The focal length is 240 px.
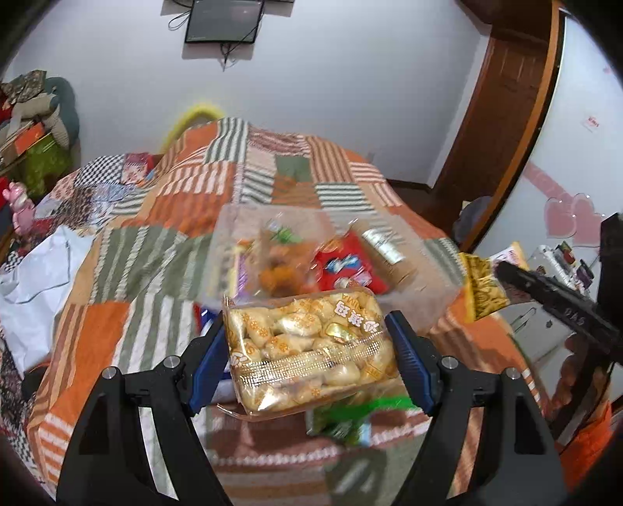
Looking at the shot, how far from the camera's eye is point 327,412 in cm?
15.6

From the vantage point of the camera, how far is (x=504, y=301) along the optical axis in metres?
0.163

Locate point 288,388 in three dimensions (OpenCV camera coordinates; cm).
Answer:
(-0.9, 5.2, 7.9)

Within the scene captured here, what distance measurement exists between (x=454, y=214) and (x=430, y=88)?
45.72 inches

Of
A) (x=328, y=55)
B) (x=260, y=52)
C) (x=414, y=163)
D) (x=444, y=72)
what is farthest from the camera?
(x=414, y=163)

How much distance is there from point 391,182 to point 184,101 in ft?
5.945

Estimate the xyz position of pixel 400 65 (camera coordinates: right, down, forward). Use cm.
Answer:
(64.0, -134.8, 126.3)

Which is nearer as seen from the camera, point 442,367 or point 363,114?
point 442,367

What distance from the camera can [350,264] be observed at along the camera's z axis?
25.0cm

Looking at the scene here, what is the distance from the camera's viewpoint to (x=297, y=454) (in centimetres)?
14.1

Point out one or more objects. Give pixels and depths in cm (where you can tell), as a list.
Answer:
- yellow-edged bag (483, 292): 17.3 cm
- orange snack bag (280, 274): 21.1 cm
- quilt (156, 249): 26.8 cm
- red packet (347, 269): 24.7 cm
- clear bin (413, 273)
- green packet (351, 419)

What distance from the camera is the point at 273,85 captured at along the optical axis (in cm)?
118.4

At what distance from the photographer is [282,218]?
0.307m

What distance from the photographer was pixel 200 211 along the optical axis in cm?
40.8

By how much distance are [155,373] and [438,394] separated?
95 mm

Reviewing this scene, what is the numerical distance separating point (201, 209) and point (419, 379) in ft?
1.444

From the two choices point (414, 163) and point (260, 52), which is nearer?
point (260, 52)

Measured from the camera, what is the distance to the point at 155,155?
0.721m
